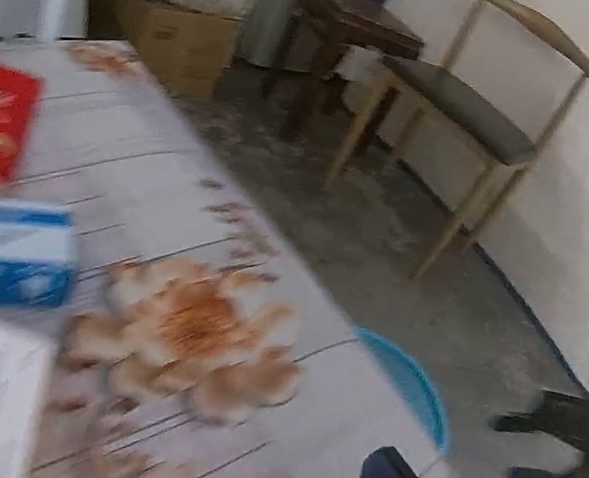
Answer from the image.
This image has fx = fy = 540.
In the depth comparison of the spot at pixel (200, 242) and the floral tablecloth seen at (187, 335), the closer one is the floral tablecloth seen at (187, 335).
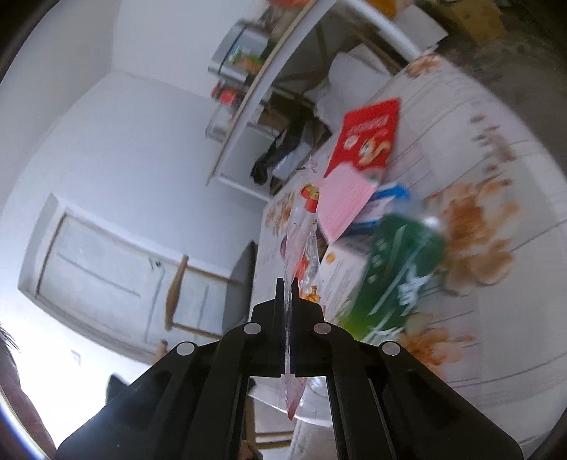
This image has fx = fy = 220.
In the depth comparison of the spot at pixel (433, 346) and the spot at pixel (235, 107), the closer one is the spot at pixel (433, 346).
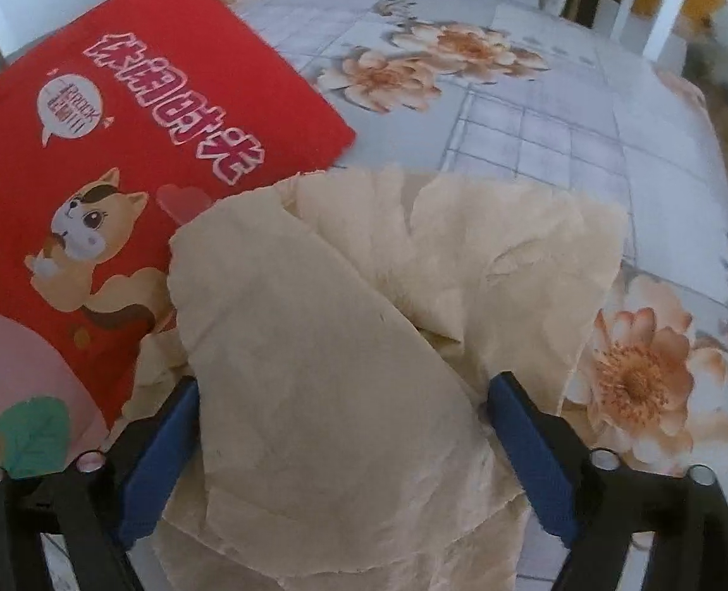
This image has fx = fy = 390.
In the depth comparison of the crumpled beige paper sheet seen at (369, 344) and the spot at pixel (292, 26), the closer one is the crumpled beige paper sheet seen at (369, 344).
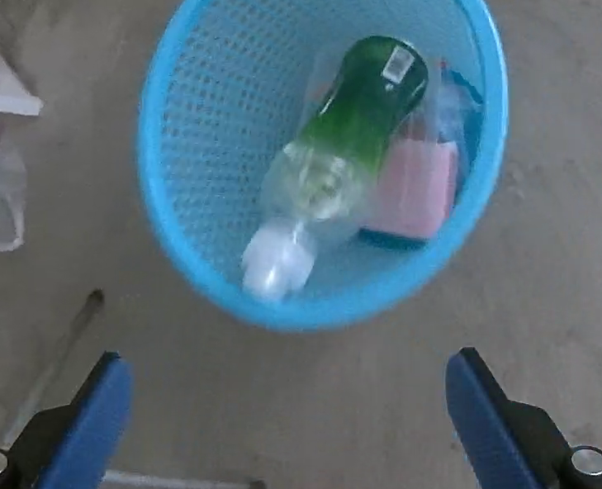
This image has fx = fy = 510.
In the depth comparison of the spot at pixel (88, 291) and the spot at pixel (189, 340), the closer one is the spot at pixel (189, 340).
